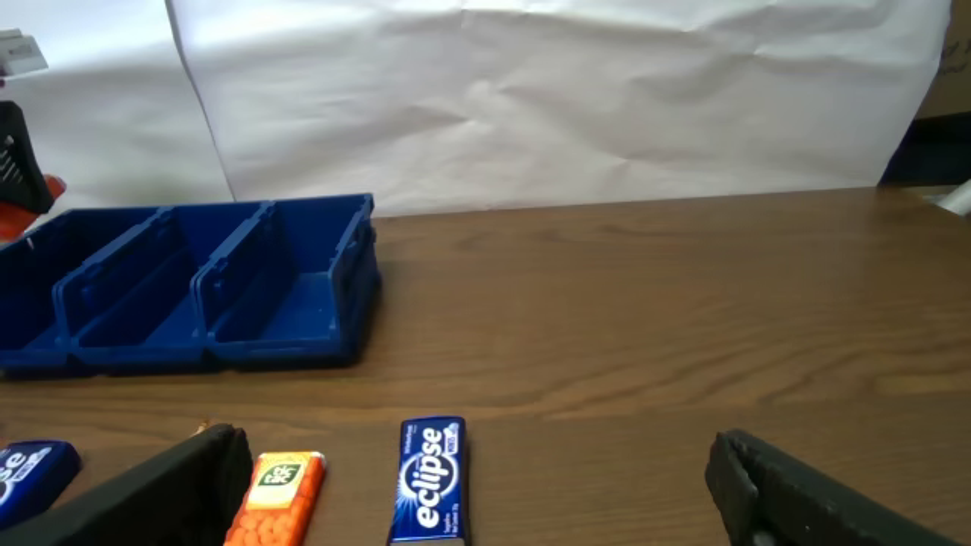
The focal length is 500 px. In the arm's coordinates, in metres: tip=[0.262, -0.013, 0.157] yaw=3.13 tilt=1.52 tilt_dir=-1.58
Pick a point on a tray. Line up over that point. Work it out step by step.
Tray: pixel (290, 342)
Going straight down, the gripper lands: below the picture
Error right in the picture ≈ -0.148 m
Error up in the picture ≈ 0.206 m
Picture right, in the arm's axes = (cos(yaw), sin(yaw)) = (cos(3.13), sin(3.13)) = (-1.000, 0.012)
Picture up, in the arm's axes = (-sin(yaw), cos(yaw)) = (-0.012, -1.000)
Move = error right × picture right + error up × picture up = -0.148 × (-1.000, 0.012) + 0.206 × (-0.012, -1.000) = (0.146, -0.208) m
New position = tip + move = (0.262, -0.013) + (0.146, -0.208) = (0.408, -0.221) m
Length of the move = √(0.146² + (-0.208)²) = 0.254 m
Lined up before the move (within 0.02 m)? 0.254 ≥ 0.02, so no
